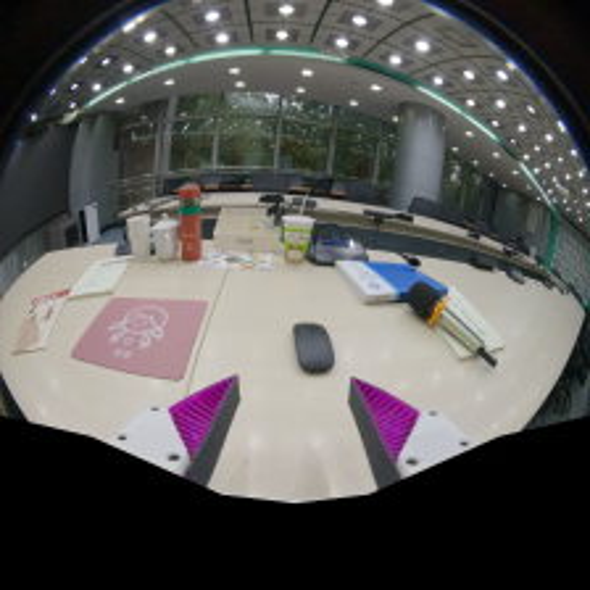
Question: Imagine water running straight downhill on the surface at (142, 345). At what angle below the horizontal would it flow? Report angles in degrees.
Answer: 0

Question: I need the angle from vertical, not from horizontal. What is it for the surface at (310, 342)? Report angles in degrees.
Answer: 88

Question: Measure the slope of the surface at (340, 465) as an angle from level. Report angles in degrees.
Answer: 0

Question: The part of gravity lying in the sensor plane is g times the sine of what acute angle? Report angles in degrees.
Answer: 60

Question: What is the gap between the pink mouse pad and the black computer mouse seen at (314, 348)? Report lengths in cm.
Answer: 16.6

